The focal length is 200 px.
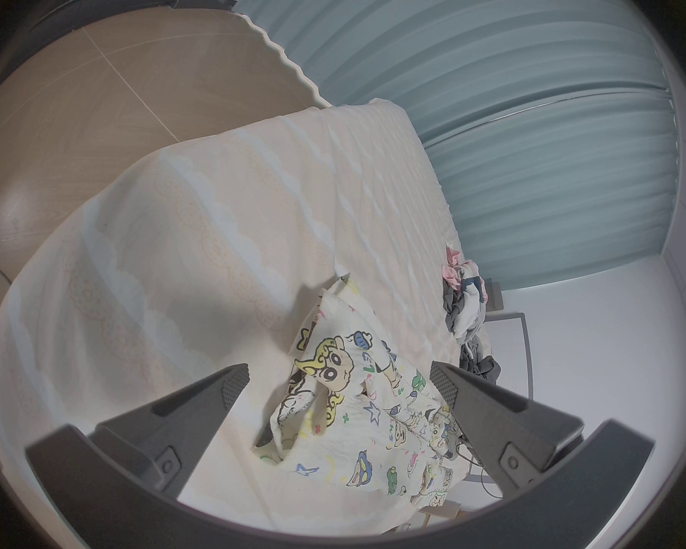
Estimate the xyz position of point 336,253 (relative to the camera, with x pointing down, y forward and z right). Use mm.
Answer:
(-22, 210, -7)

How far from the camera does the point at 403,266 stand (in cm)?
34.6

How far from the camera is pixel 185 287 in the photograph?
3.75 inches

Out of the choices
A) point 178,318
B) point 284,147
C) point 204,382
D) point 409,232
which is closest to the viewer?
point 204,382

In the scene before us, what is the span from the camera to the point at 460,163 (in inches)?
42.20

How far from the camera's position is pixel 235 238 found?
0.13m

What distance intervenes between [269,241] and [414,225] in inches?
15.29

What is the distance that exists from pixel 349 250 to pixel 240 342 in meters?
0.15

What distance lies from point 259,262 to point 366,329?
0.10m

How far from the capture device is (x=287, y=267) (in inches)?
6.20

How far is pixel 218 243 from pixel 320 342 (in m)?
0.10

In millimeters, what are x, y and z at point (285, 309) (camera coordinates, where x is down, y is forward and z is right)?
(27, 148, -45)

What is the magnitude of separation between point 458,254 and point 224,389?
32.09 inches

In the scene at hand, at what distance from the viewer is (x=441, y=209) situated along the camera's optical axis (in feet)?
2.81

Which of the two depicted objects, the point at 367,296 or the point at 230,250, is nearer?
the point at 230,250

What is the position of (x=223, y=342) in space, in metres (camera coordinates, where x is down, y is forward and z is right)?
(0.043, 0.107, -0.074)

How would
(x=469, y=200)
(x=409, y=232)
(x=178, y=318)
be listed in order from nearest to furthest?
(x=178, y=318) < (x=409, y=232) < (x=469, y=200)

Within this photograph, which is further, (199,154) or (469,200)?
(469,200)

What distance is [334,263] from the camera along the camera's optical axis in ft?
0.67

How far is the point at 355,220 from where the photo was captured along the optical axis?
0.25 metres

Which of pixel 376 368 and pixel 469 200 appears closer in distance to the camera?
pixel 376 368

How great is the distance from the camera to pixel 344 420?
12.7cm

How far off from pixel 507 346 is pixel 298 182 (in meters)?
2.07
